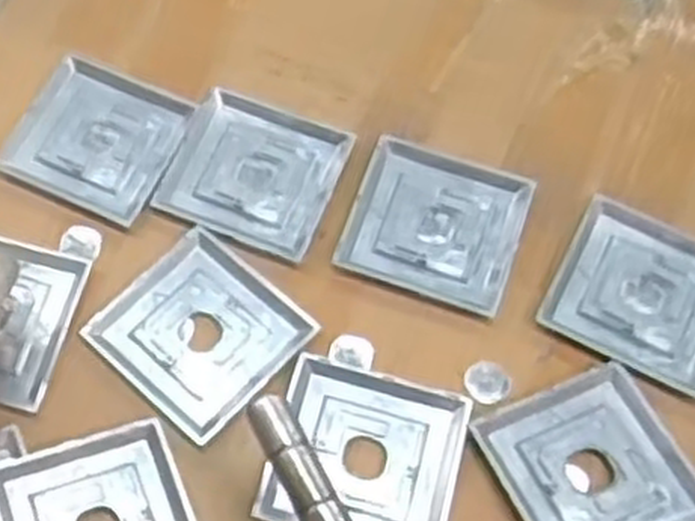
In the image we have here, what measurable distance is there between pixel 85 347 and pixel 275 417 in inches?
5.50

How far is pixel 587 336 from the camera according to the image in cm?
54.6

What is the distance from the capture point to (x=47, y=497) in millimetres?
463

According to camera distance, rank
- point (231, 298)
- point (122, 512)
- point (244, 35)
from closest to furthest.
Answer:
point (122, 512), point (231, 298), point (244, 35)

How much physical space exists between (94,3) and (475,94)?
0.779 feet

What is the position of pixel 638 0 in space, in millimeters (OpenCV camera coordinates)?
(176, -159, 667)

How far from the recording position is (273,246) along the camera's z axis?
0.547m

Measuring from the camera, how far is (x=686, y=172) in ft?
2.006

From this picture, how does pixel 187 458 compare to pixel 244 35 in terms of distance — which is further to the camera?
pixel 244 35

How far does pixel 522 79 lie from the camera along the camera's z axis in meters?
0.627

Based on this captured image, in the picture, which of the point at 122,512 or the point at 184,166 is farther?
the point at 184,166

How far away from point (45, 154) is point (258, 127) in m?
0.124

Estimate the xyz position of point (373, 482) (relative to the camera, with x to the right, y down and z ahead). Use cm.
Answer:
(1.2, 10.9, 49.2)

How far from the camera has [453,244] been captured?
0.564 metres

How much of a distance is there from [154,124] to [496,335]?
0.743ft

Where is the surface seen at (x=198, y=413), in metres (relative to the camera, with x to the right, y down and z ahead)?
(-0.076, 0.078, 0.499)

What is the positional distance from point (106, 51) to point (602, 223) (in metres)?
0.303

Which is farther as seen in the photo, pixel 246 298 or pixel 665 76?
pixel 665 76

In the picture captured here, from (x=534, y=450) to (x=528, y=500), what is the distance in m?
0.026

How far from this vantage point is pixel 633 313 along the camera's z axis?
21.92 inches

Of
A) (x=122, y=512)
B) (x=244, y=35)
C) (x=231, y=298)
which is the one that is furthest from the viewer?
(x=244, y=35)

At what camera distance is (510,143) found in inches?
23.75

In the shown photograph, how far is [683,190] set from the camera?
60.7 centimetres
